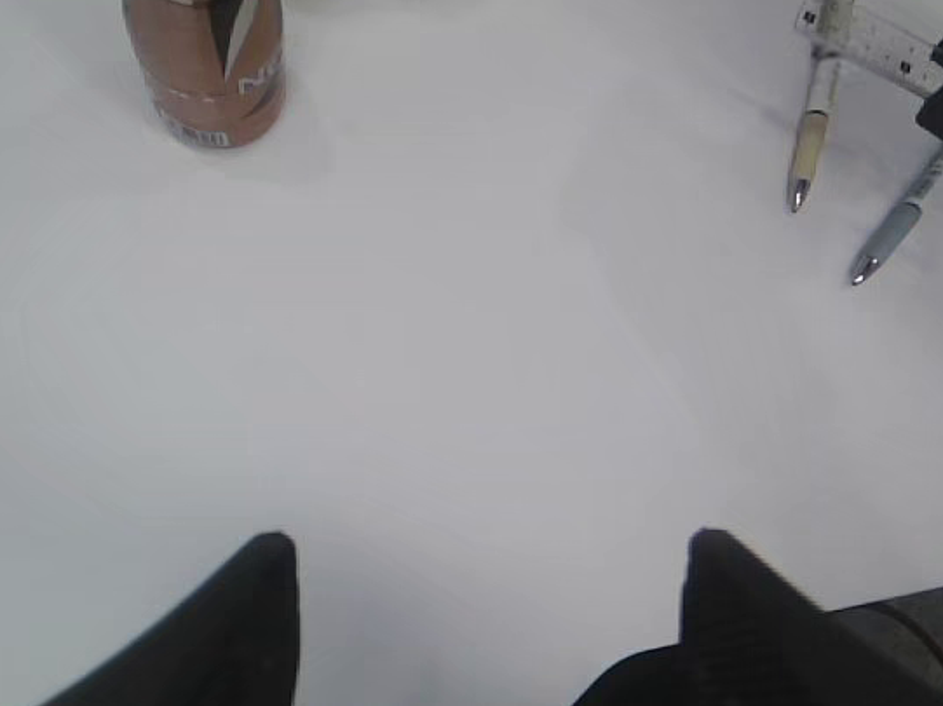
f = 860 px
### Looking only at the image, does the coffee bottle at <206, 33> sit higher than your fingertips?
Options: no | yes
yes

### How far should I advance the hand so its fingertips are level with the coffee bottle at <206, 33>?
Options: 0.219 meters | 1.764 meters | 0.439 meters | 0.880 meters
0.219 meters

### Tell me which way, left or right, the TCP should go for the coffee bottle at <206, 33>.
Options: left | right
left

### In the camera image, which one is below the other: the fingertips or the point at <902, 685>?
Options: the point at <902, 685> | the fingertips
the point at <902, 685>

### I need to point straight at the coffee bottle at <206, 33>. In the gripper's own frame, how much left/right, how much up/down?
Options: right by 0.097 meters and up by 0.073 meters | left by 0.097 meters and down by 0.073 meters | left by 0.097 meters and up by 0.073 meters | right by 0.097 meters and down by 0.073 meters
left by 0.097 meters and up by 0.073 meters

